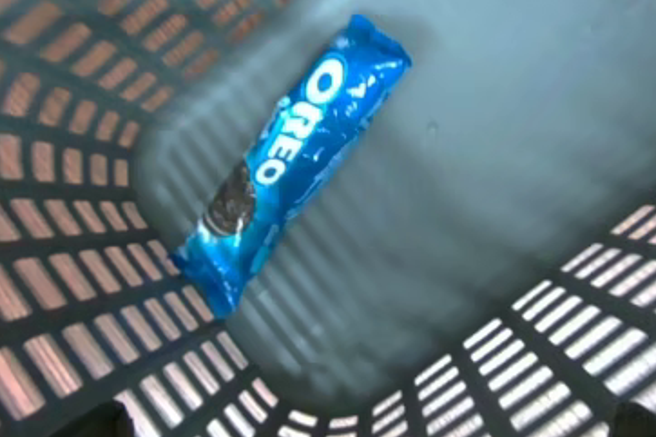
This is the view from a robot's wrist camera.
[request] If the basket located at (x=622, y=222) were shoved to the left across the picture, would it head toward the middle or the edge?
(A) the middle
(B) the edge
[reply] (A)
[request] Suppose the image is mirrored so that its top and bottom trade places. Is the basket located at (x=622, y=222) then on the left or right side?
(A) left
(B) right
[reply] (B)
